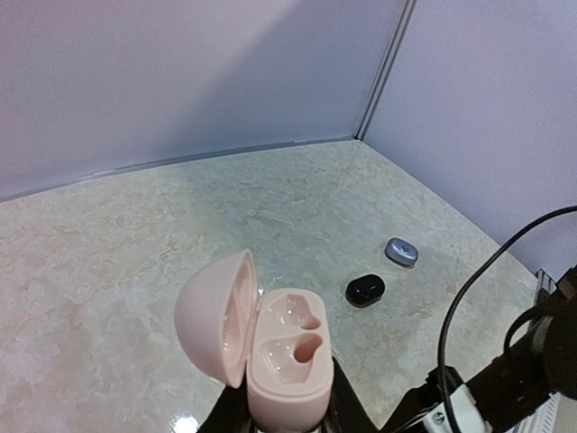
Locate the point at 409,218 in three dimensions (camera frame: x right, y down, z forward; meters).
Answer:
(0.278, 0.014, 0.653)

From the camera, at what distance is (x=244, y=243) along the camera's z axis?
0.46 m

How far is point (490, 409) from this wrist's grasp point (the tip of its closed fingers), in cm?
17.7

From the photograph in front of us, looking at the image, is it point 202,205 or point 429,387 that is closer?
point 429,387

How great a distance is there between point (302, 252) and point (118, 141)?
15.44 inches

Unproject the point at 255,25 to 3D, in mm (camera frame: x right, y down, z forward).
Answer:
(-61, -375, 538)

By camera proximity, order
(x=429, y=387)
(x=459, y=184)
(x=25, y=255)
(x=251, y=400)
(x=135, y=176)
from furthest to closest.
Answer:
(x=459, y=184)
(x=135, y=176)
(x=25, y=255)
(x=429, y=387)
(x=251, y=400)

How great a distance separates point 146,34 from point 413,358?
0.65 meters

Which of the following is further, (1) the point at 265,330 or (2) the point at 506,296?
(2) the point at 506,296

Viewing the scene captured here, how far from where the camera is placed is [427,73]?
793 millimetres

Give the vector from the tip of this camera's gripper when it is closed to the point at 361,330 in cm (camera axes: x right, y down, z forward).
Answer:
(10.1, 10.7, 29.5)

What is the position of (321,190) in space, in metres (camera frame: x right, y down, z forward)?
(0.074, -0.046, 0.643)

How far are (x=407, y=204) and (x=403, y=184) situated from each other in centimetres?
10.4

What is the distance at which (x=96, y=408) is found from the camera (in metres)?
0.22

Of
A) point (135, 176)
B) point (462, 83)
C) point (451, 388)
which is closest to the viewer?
point (451, 388)

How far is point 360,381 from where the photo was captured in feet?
1.07

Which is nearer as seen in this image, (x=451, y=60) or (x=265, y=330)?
(x=265, y=330)

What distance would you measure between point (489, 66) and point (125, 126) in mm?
896

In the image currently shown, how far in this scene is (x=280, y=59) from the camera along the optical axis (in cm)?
63.2

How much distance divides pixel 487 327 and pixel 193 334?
56.4cm

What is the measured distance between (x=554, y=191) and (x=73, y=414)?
1019 millimetres

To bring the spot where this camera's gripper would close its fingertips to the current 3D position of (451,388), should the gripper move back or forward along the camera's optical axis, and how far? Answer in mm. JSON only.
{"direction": "forward", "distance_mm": 85}

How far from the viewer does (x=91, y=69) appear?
1.284ft

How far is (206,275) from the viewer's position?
77 millimetres

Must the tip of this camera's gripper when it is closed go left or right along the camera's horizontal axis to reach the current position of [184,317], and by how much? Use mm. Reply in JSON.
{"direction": "left", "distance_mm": 24}

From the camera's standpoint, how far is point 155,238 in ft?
1.37

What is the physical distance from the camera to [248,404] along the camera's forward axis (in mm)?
68
